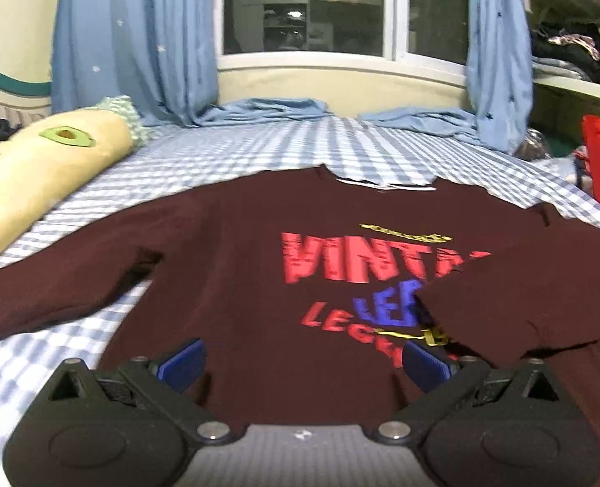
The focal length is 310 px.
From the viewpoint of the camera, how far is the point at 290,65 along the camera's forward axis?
3.964 ft

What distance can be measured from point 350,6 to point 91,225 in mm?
1453

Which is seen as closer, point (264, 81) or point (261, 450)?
point (261, 450)

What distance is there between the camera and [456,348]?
0.193 metres

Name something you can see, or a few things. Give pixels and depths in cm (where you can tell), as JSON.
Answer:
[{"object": "yellow avocado bolster pillow", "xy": [39, 178]}, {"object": "dark maroon sweatshirt", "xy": [238, 269], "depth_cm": 27.0}]

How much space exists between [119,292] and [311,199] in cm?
27.0

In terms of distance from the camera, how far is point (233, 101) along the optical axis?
50.11 inches

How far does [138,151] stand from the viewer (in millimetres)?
822

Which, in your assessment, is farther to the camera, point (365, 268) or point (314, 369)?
point (365, 268)

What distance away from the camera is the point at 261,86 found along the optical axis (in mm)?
1247

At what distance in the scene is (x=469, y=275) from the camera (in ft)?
0.817

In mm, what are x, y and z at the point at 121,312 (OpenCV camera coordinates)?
(-161, 59, 238)

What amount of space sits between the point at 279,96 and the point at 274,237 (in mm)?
1155

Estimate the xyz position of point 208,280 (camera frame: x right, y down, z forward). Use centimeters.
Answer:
(-7.7, 3.0, 25.2)

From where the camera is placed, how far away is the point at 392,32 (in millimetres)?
1166

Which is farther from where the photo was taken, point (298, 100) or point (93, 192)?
point (298, 100)

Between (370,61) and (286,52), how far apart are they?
0.373 meters

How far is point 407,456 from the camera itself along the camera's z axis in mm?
47
